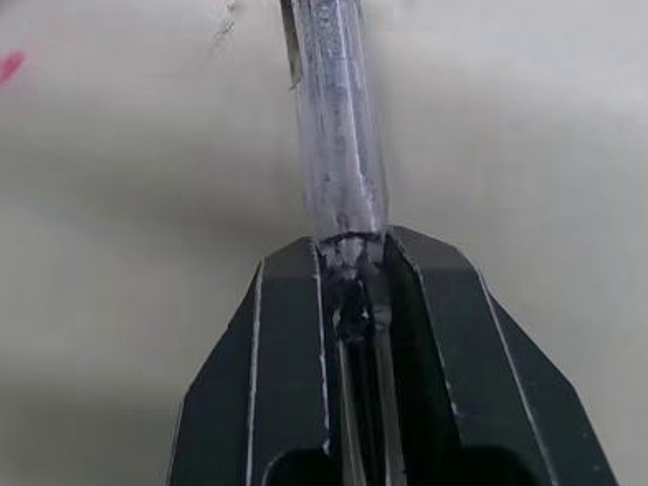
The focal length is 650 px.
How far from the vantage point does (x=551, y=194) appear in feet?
0.390

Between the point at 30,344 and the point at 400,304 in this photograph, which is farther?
the point at 30,344

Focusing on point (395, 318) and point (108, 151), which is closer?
point (395, 318)

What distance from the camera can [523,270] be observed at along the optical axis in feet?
0.362

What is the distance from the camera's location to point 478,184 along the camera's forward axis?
11.8 centimetres

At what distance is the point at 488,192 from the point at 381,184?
2.6 centimetres

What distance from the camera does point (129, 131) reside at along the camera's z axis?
4.84 inches

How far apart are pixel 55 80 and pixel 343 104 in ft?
0.213

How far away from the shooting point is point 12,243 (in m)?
0.112

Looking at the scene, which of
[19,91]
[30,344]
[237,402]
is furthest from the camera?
[19,91]

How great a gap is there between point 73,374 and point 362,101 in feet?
0.209

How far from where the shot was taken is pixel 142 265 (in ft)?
0.358

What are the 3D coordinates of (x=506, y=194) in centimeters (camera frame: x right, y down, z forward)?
(3.3, -0.9, 11.8)

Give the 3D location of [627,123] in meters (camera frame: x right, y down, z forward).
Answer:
(0.059, -0.024, 0.128)

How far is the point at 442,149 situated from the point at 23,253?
78 mm

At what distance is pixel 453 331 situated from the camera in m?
0.068

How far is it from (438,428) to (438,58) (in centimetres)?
9.1

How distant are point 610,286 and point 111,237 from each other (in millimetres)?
86

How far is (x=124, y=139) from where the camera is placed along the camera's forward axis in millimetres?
122

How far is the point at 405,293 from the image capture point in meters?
0.080

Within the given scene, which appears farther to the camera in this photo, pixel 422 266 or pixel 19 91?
pixel 19 91

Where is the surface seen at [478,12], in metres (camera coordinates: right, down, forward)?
(0.034, -0.051, 0.142)

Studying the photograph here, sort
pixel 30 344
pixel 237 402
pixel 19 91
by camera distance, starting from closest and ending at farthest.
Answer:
pixel 237 402
pixel 30 344
pixel 19 91
